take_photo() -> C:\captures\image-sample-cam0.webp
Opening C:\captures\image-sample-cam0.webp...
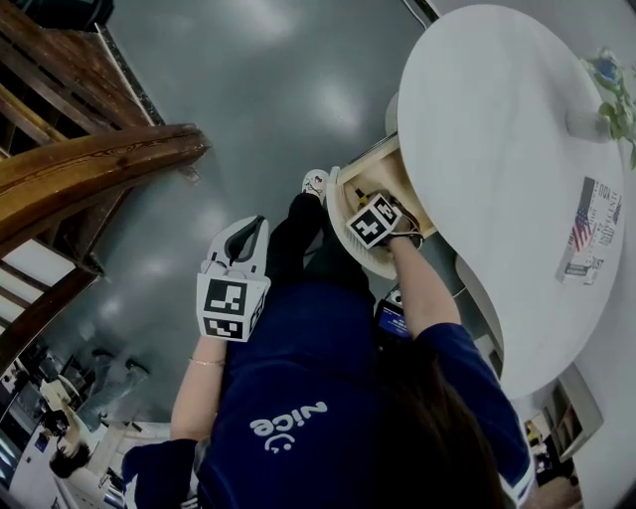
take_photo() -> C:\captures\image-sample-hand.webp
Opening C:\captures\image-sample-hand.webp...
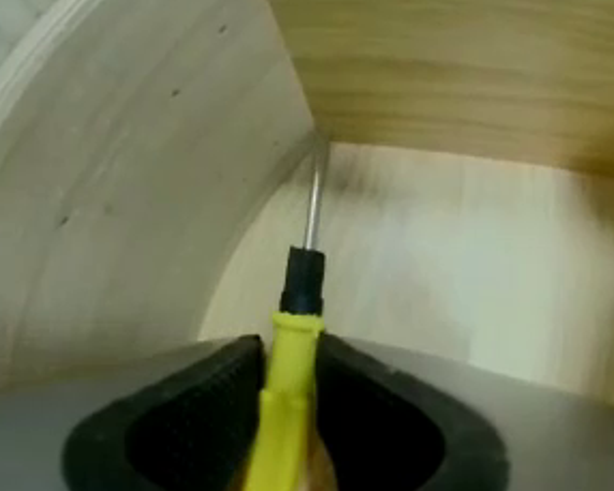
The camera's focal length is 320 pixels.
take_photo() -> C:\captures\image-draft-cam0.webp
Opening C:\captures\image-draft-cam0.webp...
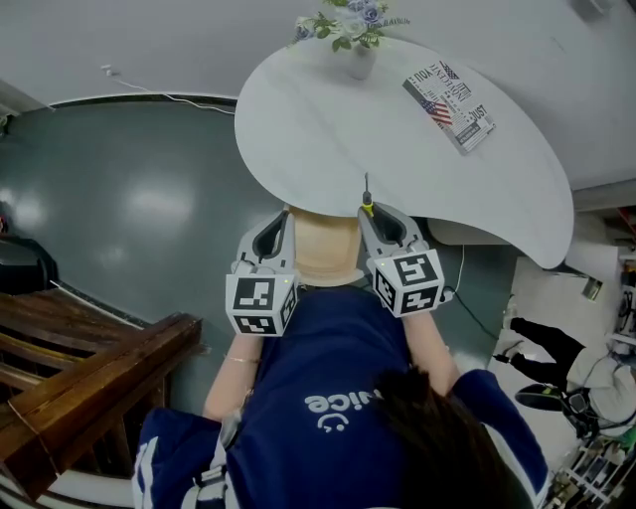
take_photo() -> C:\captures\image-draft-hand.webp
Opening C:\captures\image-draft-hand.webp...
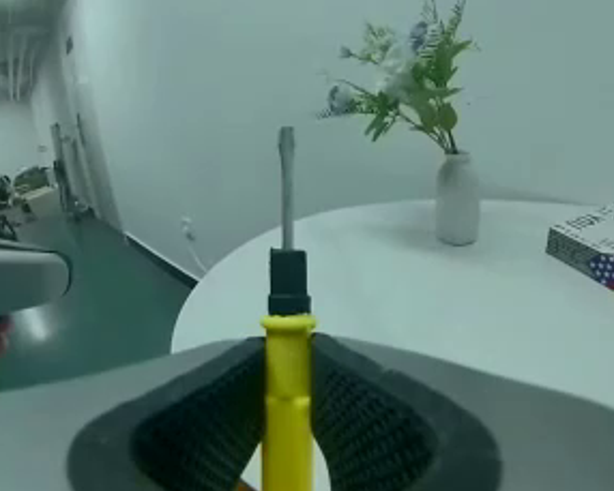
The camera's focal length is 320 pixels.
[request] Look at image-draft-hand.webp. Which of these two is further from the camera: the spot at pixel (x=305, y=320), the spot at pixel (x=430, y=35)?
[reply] The spot at pixel (x=430, y=35).
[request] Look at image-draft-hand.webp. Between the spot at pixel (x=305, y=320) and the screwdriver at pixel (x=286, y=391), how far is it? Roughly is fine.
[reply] 3 centimetres.
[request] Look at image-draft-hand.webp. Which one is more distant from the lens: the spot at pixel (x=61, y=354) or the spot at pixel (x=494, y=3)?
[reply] The spot at pixel (x=61, y=354).
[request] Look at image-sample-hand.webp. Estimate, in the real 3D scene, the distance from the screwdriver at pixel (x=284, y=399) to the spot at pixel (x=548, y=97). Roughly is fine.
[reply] 12 centimetres.
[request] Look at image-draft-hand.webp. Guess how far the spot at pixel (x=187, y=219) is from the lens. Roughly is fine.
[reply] 155 centimetres.
